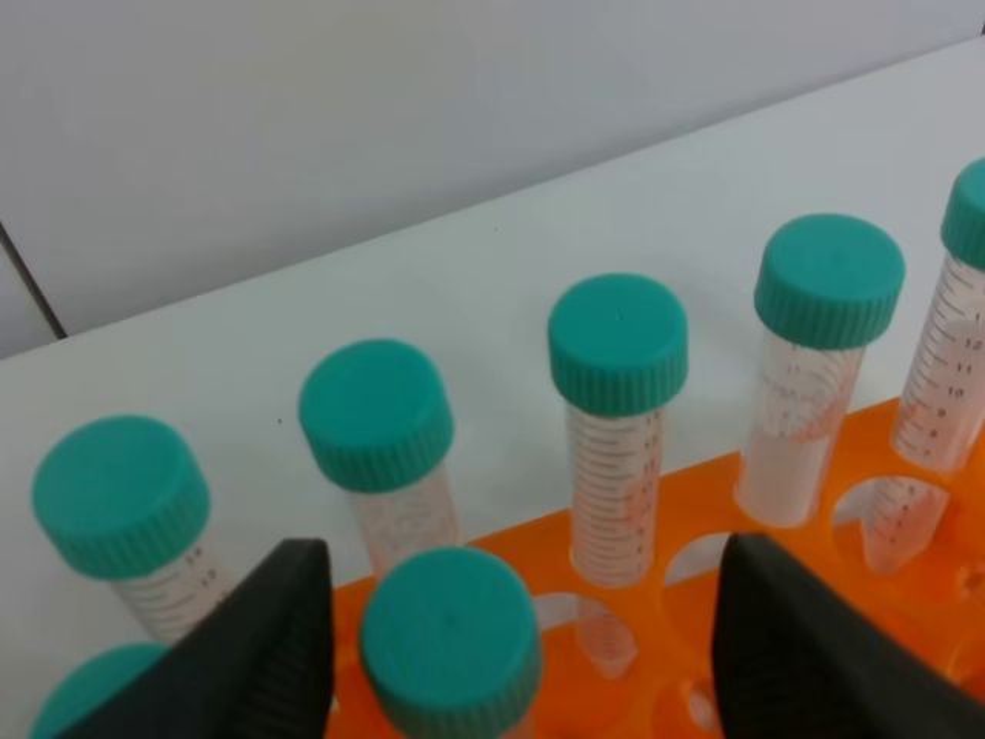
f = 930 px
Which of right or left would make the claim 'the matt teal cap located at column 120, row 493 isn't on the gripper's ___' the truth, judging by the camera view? right
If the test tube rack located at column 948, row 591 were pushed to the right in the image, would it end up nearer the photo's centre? no
